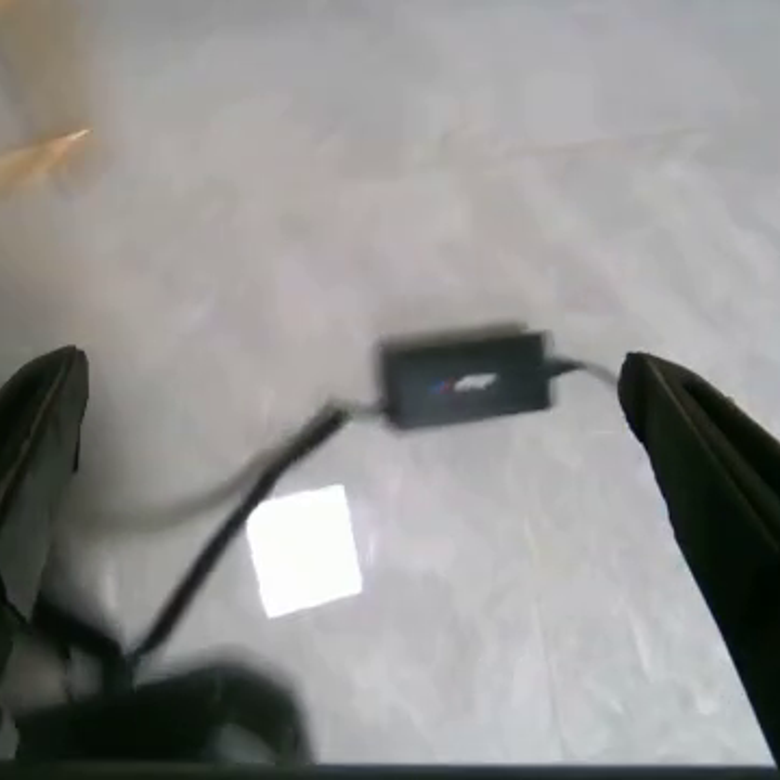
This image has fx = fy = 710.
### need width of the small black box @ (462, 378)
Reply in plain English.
It's about 0.109 meters across.

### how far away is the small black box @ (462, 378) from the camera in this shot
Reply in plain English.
Estimated at 0.855 meters.

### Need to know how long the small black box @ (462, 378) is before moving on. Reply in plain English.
Somewhere around 0.211 meters.

